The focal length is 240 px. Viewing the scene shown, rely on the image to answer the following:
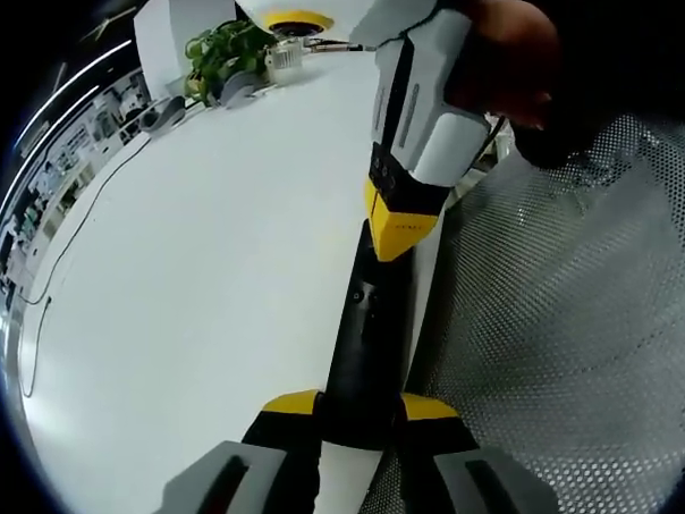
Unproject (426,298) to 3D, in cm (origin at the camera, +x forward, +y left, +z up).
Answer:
(15.1, -5.6, -2.8)

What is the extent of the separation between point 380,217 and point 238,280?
0.388 feet

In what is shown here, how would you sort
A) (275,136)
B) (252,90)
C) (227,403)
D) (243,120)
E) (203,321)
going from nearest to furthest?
(227,403) → (203,321) → (275,136) → (243,120) → (252,90)

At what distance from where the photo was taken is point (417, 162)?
0.080 m

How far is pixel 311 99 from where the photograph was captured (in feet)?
1.315

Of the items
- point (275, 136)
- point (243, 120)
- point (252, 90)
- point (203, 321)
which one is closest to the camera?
point (203, 321)

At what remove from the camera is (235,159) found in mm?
280

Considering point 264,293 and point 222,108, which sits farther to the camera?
point 222,108

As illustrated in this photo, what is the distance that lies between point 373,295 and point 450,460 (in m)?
0.100

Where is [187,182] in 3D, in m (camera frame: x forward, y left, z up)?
(0.268, 0.214, 0.105)

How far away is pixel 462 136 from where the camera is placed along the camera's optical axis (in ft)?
0.217

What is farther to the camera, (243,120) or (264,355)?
(243,120)

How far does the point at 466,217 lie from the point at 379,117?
0.113 metres

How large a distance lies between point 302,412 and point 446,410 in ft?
0.189

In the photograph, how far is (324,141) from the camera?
28.0 centimetres

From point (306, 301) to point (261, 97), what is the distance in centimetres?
55.4

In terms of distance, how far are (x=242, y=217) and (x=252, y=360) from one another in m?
0.132

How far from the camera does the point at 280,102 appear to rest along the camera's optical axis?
1.344 feet

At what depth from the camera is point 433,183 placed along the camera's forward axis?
0.273 feet

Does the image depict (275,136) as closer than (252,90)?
Yes

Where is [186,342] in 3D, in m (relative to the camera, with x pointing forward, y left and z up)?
(0.144, 0.118, -0.061)

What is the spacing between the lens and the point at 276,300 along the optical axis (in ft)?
0.522

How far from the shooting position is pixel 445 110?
61mm
